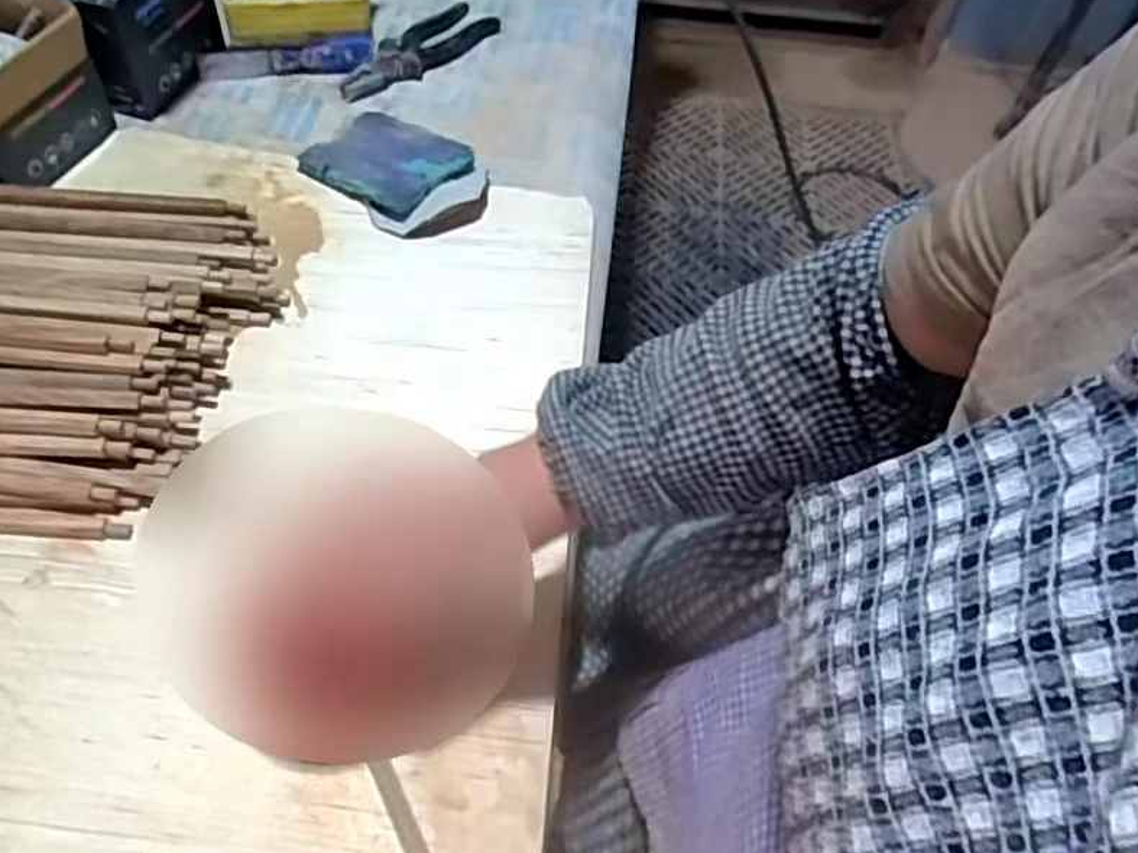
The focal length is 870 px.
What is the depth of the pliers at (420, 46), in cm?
87.4
